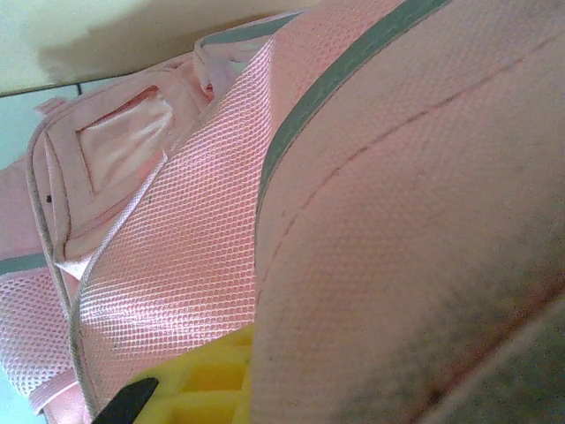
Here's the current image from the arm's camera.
1. Camera-to-point at [174, 30] range (centimetres)? Number only.
32.4
2. What distance is the point at [220, 25] from the camera at (centimetres)? Number only.
33.6
3. Length of the straight line joining the point at [97, 34] and the point at [112, 51] (centimetres)? Number only.
2.0
4. What's the 3D distance the point at [220, 25] to the point at [22, 112] (centimetres)? Number only.
19.9
5. what depth is the point at [70, 32] at
I need it in centimetres. Number only.
29.1
6. Distance between the point at [174, 30] and the point at [46, 89] please
I need it in centimetres. Number only.
13.3
